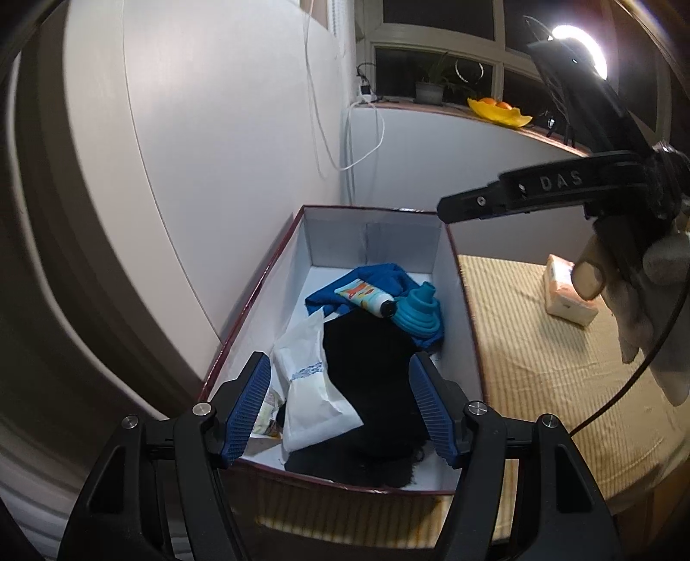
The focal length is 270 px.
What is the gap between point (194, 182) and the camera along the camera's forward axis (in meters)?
0.143

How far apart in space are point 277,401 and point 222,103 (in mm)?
254

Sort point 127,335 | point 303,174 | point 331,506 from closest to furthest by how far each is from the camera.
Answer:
point 127,335, point 331,506, point 303,174

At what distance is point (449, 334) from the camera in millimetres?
246

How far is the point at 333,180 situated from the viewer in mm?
562

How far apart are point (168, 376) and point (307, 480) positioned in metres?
0.103

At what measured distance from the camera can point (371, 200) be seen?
74.1 centimetres

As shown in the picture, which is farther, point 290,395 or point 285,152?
point 285,152

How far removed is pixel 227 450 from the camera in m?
0.061

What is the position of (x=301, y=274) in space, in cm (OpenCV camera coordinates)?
(-5.3, -1.7, 36.2)

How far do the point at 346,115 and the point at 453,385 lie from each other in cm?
68.9

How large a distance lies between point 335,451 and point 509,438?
15.8 cm

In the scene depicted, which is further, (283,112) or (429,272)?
(429,272)

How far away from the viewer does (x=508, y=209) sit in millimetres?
102

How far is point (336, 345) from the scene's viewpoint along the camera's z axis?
245 mm

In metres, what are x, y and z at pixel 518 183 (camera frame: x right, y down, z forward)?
(0.080, -0.047, 0.094)

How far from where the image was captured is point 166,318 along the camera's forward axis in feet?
0.402
